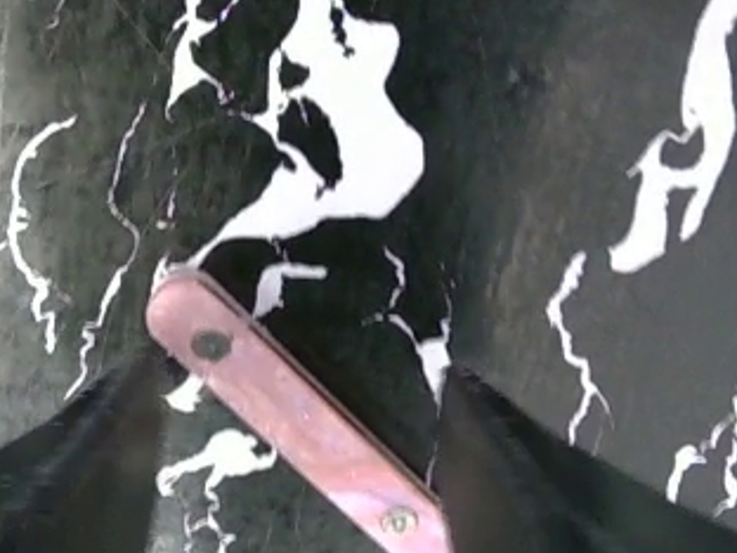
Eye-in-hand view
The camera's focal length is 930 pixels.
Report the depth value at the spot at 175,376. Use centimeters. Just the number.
15.5

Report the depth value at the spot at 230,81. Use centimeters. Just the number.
13.5

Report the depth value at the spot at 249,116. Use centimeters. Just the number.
13.8

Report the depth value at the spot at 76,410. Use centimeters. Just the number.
11.5

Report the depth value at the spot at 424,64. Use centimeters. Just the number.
13.6

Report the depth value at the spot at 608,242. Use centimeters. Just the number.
15.0

